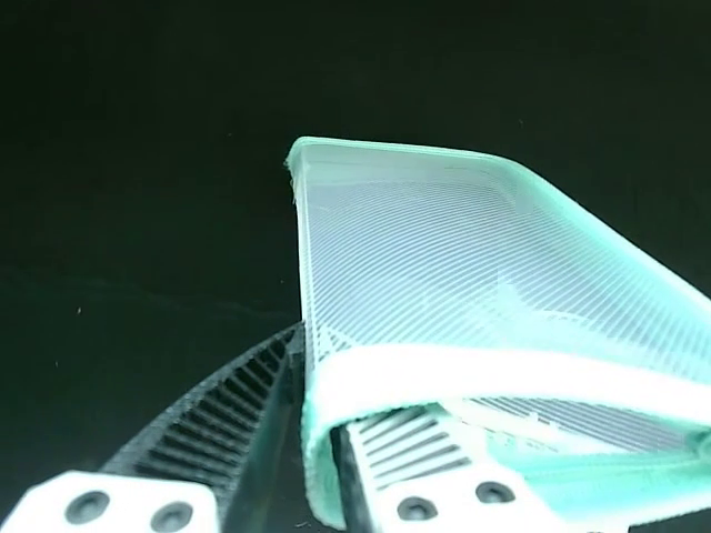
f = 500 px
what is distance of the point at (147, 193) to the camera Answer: It's about 262 millimeters away.
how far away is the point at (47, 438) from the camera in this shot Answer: 256 millimeters.
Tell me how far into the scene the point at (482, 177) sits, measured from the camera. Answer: 275 millimeters, roughly.
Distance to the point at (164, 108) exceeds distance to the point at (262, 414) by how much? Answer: Approximately 161 millimeters.
